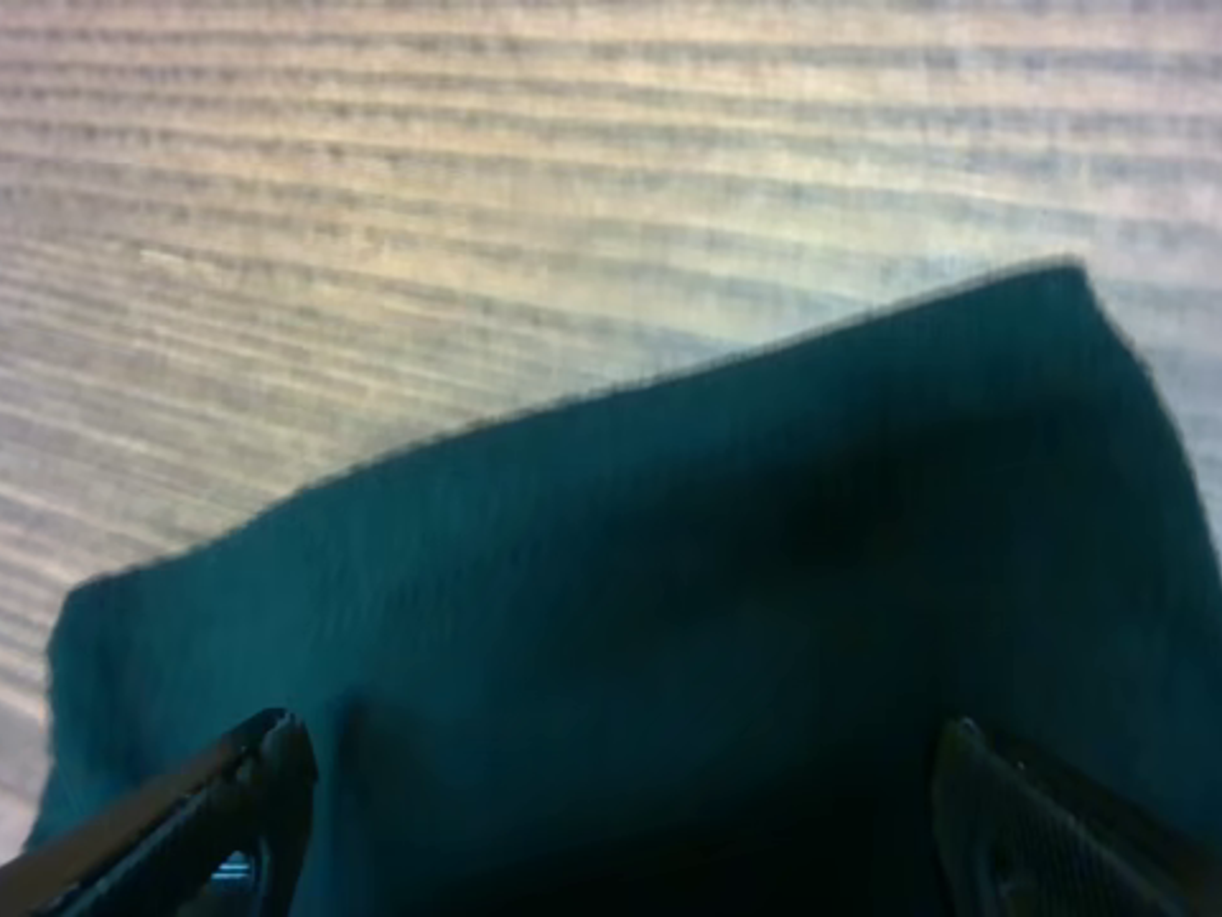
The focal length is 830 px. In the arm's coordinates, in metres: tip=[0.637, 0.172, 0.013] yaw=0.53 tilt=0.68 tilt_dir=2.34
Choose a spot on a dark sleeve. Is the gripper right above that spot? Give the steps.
Dark sleeve: at (709, 561)
Where the gripper would land: (639, 745)
Offset right in the image ≈ 0.010 m
Offset up in the image ≈ 0.024 m
Image right, in the arm's axes = (cos(yaw), sin(yaw)) = (cos(0.53), sin(0.53)) = (0.863, 0.506)
Image up, in the arm's axes = (-sin(yaw), cos(yaw)) = (-0.506, 0.863)
Move = offset right × image right + offset up × image up = 0.010 × (0.863, 0.506) + 0.024 × (-0.506, 0.863) = (-0.004, 0.026) m
Target = tip + move = (0.637, 0.172) + (-0.004, 0.026) = (0.633, 0.198) m
Distance to move = √((-0.004)² + 0.026²) = 0.026 m
Lined up (within 0.02 m)? 0.026 ≥ 0.02, so no
